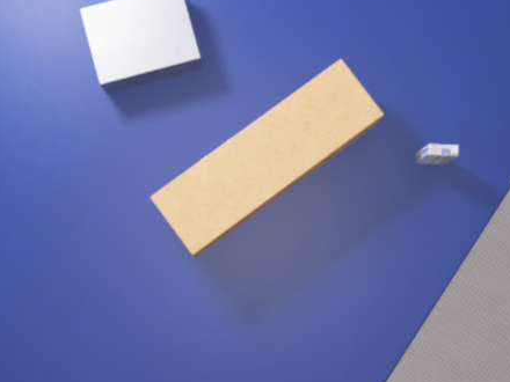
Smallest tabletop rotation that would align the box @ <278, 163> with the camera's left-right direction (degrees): 37°
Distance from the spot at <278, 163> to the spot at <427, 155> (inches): 5.7 inches
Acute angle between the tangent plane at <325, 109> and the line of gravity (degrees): 90°
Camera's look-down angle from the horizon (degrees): 84°
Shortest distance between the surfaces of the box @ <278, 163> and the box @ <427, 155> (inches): 2.0 inches
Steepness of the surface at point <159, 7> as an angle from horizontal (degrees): 0°
